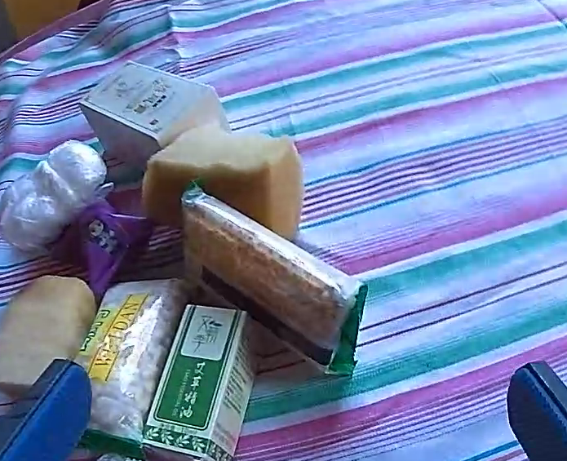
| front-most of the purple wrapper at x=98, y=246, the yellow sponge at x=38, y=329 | the yellow sponge |
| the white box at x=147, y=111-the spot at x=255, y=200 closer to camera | the spot at x=255, y=200 |
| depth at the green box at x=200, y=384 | 202mm |
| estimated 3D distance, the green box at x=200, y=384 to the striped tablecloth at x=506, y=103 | 264mm |
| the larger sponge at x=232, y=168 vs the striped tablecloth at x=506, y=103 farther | the striped tablecloth |
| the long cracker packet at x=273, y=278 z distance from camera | 212mm |
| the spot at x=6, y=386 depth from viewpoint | 213mm |
